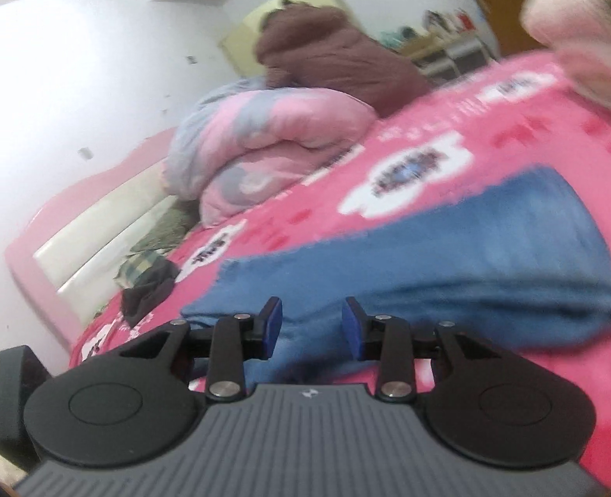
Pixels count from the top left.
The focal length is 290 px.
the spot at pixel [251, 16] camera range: 1.809 metres
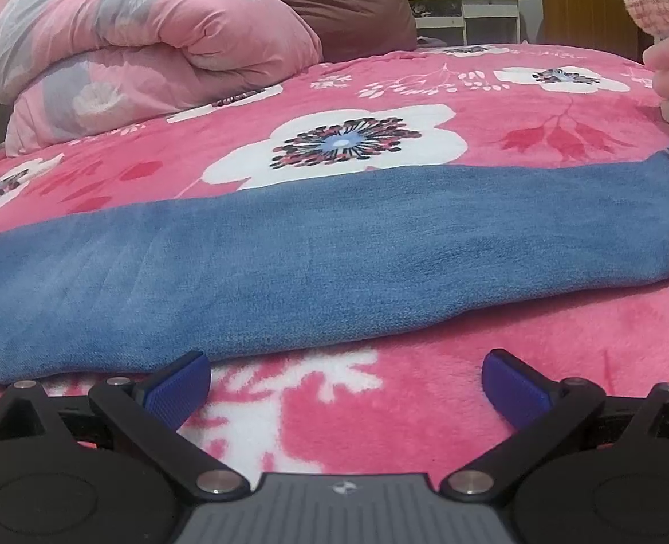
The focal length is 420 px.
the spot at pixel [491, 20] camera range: 1.771 metres
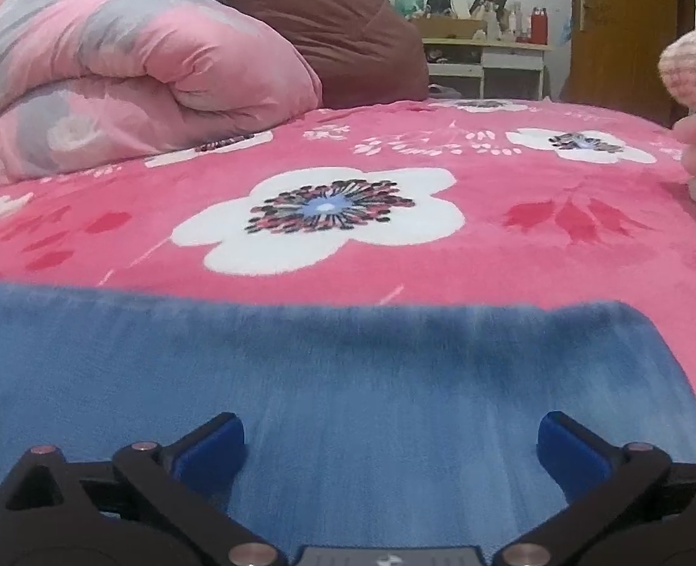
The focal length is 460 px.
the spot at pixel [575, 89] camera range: 1.864 metres
